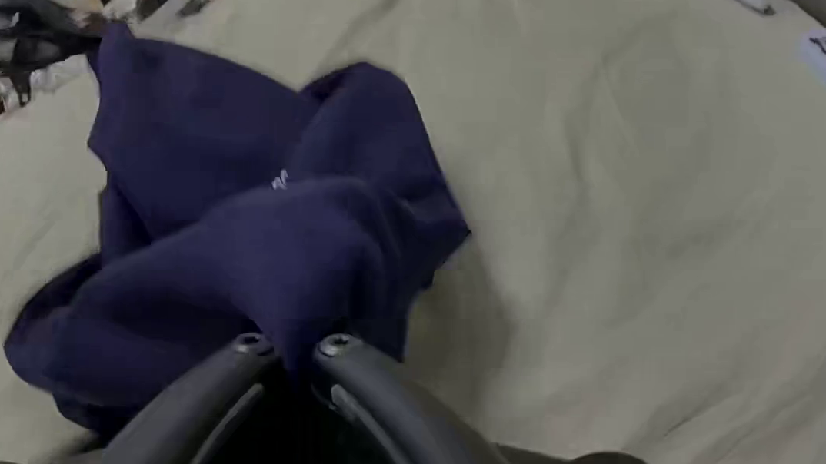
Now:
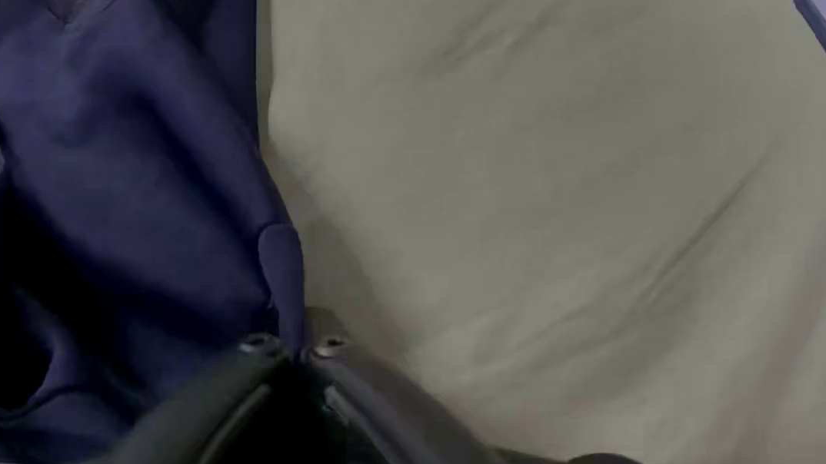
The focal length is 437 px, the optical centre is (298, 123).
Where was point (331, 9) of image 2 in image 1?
[639, 193]
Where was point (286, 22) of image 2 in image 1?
[609, 198]
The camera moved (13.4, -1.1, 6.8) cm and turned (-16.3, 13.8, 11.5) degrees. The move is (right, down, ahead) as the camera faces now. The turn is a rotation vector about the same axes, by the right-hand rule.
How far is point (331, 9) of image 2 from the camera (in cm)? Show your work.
Match in image 1: (639, 193)
Lens distortion: too large to triangulate
Estimated depth ≈ 18.4 cm
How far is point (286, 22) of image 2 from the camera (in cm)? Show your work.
Match in image 1: (609, 198)
Lens distortion: too large to triangulate
Estimated depth ≈ 18.9 cm
